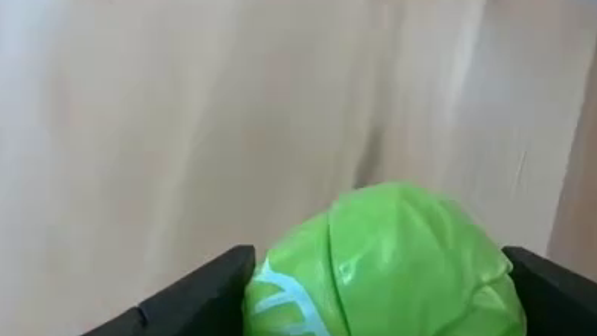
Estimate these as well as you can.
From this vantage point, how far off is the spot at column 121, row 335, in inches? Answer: 2.6 in
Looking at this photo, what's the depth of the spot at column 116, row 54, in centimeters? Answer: 19.8 cm
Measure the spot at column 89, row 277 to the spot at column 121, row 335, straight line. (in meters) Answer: 0.143 m
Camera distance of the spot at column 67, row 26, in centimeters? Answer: 20.0 cm
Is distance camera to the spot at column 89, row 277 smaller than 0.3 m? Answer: yes
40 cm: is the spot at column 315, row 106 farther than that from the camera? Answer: no
